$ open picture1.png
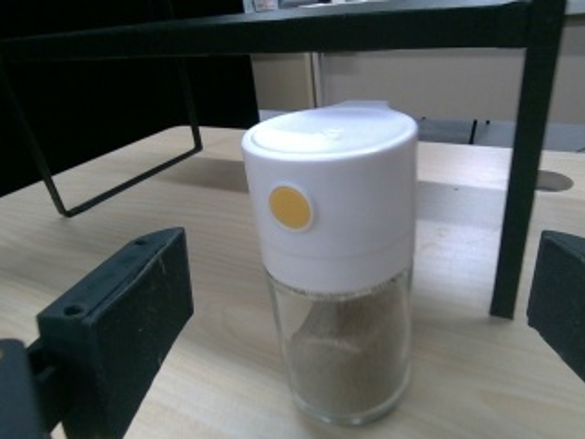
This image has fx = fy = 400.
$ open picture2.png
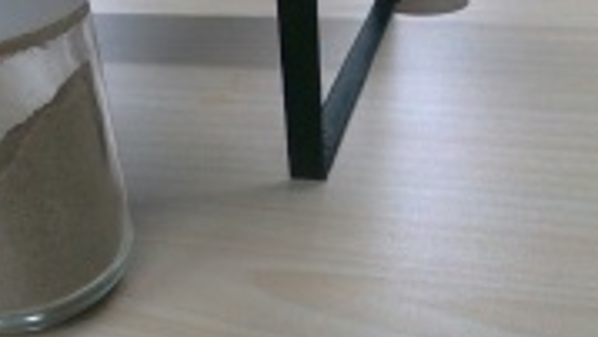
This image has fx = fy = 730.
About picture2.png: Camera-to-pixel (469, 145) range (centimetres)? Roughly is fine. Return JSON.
{"answer_cm": 36}
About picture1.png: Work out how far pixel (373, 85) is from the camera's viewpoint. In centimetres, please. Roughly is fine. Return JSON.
{"answer_cm": 141}
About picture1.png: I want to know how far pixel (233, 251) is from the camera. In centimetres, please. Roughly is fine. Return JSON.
{"answer_cm": 37}
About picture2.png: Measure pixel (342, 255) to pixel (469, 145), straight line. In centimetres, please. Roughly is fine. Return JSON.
{"answer_cm": 11}
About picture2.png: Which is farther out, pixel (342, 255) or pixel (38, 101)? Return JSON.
{"answer": "pixel (342, 255)"}
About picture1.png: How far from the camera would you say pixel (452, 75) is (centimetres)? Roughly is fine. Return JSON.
{"answer_cm": 123}
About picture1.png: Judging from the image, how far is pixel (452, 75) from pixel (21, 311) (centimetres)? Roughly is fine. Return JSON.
{"answer_cm": 127}
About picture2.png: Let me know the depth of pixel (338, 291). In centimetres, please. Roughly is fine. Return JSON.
{"answer_cm": 26}
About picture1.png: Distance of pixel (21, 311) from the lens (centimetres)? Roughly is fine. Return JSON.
{"answer_cm": 33}
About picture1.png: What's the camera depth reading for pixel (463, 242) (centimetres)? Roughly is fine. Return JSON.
{"answer_cm": 34}
